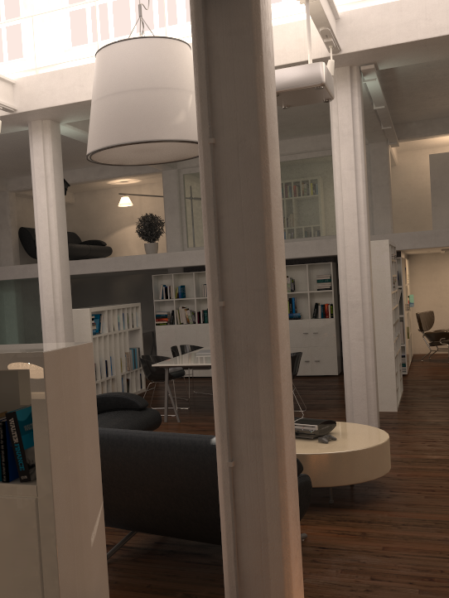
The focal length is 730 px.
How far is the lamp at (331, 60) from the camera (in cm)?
892.3
